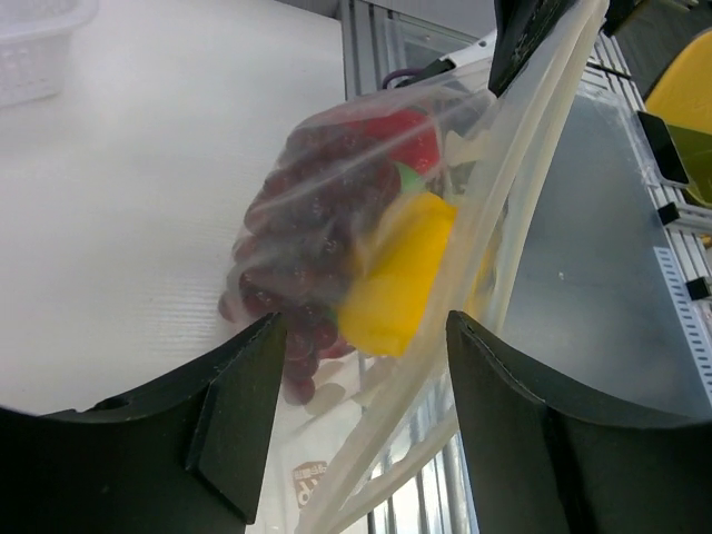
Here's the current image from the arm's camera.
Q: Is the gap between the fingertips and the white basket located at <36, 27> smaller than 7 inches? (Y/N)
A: N
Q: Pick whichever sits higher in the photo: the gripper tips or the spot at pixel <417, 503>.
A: the gripper tips
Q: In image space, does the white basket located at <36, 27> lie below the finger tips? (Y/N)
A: N
